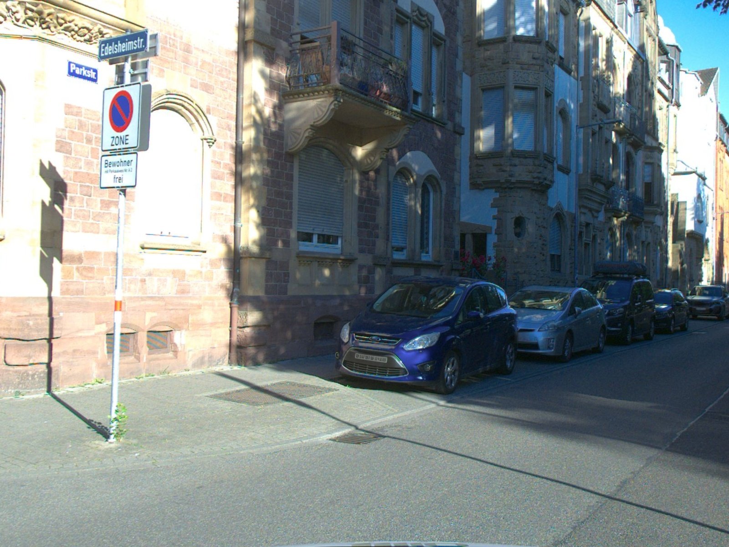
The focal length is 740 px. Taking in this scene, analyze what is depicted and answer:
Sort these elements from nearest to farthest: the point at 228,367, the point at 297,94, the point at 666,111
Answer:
the point at 228,367
the point at 297,94
the point at 666,111

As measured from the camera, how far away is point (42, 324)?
30.0 feet

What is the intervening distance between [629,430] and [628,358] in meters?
9.73

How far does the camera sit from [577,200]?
27782mm

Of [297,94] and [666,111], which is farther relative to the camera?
[666,111]

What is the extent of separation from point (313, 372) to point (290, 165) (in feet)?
11.6

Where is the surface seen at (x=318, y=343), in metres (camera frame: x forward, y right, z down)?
(13.96, -0.87, 1.26)

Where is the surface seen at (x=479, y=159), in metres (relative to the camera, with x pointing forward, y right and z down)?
(24.37, 3.81, -3.60)

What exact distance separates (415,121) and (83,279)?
975cm

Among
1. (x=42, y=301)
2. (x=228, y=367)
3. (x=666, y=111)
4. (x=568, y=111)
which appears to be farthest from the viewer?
(x=666, y=111)

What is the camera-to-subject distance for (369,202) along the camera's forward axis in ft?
50.0

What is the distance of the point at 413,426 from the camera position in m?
8.50

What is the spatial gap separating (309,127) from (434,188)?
6.61 meters

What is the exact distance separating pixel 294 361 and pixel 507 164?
43.6 ft

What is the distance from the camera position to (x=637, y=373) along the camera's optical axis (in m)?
14.2

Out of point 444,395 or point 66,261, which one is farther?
point 444,395

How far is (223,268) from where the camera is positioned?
12.0 metres

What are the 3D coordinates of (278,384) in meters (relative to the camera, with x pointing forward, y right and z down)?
(10.69, -1.24, 1.54)

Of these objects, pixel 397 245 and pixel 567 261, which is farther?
pixel 567 261

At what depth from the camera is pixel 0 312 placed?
9.00 meters

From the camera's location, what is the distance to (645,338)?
22.2 metres

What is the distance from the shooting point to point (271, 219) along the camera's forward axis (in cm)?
1262

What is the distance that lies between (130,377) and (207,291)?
1.96 metres
